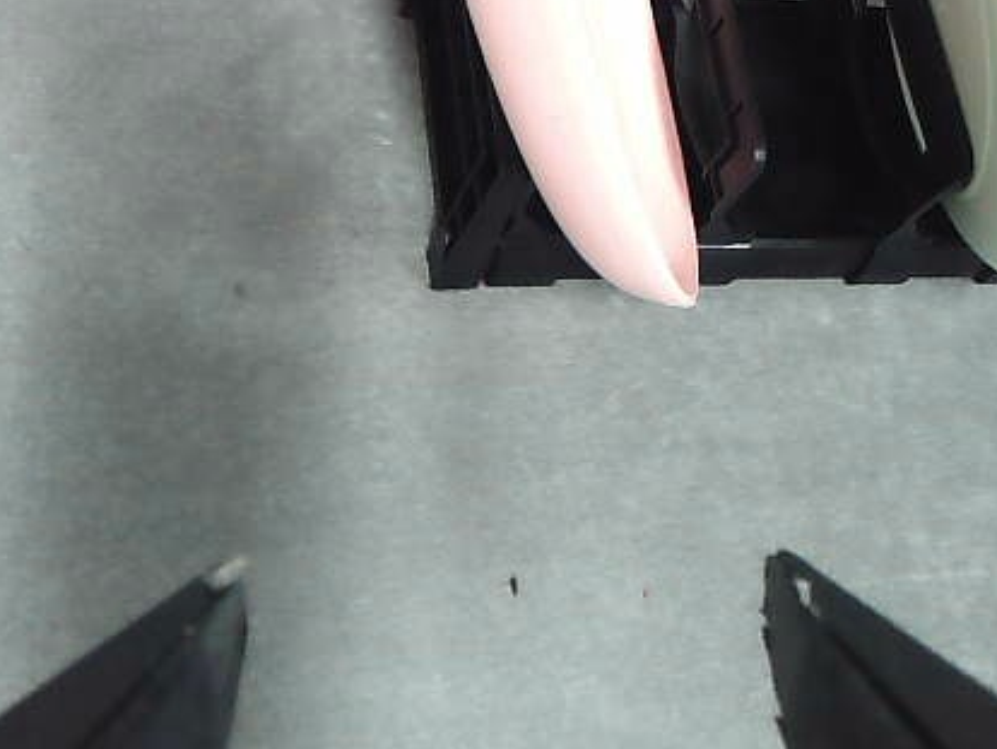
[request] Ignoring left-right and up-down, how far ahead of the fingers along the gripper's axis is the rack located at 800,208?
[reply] 27.8 cm
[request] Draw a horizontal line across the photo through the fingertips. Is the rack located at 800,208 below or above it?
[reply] above
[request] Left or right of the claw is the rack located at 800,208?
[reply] right
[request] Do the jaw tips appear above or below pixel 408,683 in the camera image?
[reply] above
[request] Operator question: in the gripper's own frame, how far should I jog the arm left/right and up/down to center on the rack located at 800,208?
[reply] right by 10.4 cm, down by 2.6 cm
